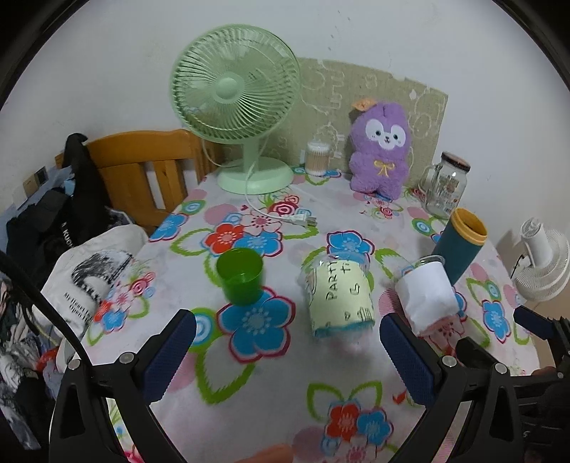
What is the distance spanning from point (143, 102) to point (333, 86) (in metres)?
0.547

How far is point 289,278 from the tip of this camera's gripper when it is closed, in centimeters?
14.6

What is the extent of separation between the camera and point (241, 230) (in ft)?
1.117

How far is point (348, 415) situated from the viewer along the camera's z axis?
0.507ft

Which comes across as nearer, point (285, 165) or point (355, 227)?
point (355, 227)

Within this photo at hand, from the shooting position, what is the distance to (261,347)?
20.7 centimetres

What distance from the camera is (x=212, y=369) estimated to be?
18.5 centimetres

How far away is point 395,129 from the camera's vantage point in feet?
1.236

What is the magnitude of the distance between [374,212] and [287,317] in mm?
280

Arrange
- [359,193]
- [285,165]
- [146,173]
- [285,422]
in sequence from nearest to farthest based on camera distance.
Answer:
1. [285,422]
2. [359,193]
3. [285,165]
4. [146,173]

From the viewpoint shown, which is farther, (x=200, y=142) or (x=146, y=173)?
(x=146, y=173)

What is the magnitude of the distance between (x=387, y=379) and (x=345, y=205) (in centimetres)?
31.9

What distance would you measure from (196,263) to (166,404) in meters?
0.192

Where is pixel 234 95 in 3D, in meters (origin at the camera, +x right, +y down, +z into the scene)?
(-0.078, -0.226, 0.260)

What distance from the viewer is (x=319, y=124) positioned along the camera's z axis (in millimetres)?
464

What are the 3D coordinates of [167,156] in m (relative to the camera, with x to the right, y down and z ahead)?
(-0.348, -0.268, 0.528)

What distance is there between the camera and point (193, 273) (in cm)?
27.3

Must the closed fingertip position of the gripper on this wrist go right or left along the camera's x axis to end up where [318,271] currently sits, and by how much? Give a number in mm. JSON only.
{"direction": "right", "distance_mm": 31}

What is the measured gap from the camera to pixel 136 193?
0.644 m

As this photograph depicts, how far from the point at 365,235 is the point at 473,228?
182mm

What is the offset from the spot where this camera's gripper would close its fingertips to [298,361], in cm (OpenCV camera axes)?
(1.2, 7.8, 6.8)

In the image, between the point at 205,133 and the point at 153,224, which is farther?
the point at 153,224

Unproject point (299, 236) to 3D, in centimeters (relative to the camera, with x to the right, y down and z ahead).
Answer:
(1.9, -1.8, 33.6)

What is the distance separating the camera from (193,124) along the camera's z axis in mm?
307

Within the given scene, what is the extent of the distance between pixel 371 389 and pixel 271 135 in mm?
551

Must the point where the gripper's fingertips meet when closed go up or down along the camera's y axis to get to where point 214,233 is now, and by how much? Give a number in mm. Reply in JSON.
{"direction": "up", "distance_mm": 59}

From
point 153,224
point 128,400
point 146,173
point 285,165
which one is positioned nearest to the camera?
point 128,400
